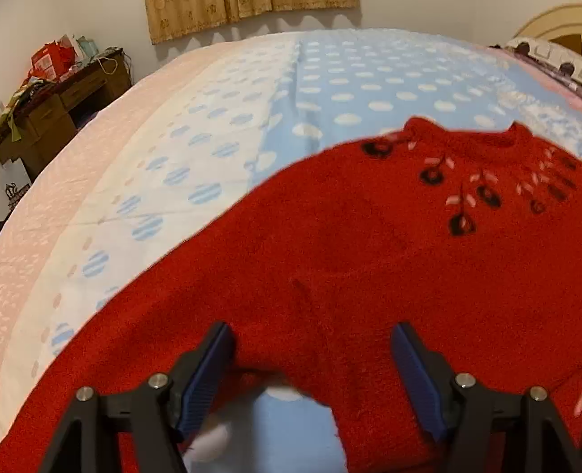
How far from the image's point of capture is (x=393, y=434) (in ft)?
0.273

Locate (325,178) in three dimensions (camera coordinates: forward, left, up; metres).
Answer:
(0.198, -0.025, 0.043)

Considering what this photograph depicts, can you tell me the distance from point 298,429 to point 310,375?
0.027 metres

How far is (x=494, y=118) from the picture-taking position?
0.861ft

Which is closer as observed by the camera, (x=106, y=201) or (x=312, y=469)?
(x=312, y=469)

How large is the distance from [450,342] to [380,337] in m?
0.035

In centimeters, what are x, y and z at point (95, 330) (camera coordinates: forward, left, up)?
(14.0, 13.1, -5.9)

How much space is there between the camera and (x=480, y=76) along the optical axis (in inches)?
15.57

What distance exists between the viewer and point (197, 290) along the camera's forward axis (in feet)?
0.496

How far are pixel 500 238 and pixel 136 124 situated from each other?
1.683 feet

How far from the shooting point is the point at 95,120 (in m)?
0.531

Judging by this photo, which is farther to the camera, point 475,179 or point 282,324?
point 475,179

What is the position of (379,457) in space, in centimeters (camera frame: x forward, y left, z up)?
(7.9, -3.4, -8.8)

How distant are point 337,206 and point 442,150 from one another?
0.129 metres

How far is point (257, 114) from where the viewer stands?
317 millimetres

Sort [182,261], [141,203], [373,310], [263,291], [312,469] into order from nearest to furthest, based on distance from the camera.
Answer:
[312,469] → [373,310] → [263,291] → [182,261] → [141,203]

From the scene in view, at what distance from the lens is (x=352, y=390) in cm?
10.1

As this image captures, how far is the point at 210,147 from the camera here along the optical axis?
0.281 metres

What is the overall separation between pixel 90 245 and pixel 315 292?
0.705ft

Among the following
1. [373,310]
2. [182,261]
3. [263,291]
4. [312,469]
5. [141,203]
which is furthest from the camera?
[141,203]

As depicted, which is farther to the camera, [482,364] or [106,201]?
[106,201]

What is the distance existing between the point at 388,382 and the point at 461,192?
0.154 meters

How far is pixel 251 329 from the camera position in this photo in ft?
0.433
